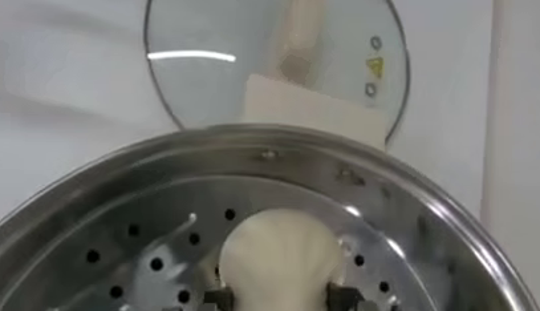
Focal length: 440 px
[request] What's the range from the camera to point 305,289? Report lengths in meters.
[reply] about 0.226 m
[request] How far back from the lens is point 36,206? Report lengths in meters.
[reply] about 0.162 m
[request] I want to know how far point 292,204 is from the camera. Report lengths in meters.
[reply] about 0.265 m
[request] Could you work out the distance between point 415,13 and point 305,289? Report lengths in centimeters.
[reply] about 40.0 cm
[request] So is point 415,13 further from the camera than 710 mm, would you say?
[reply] no
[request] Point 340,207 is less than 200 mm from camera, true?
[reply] no
